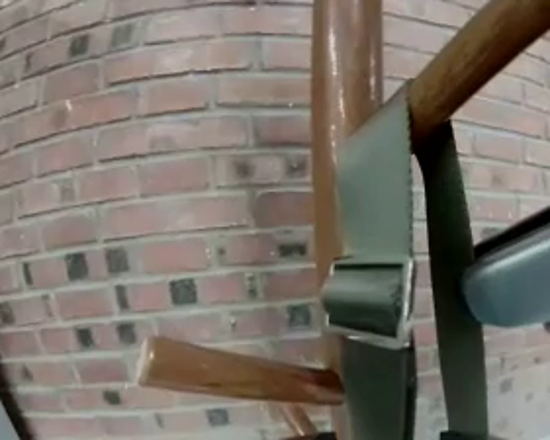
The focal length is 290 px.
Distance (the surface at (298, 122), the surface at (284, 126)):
2.1 cm
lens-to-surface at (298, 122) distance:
46.2 cm
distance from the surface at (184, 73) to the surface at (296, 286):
37.0 cm
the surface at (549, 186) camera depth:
43.6 cm
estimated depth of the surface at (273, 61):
46.1 cm
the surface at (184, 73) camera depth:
47.0 cm
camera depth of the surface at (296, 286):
47.0 cm
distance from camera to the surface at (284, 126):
46.4 cm
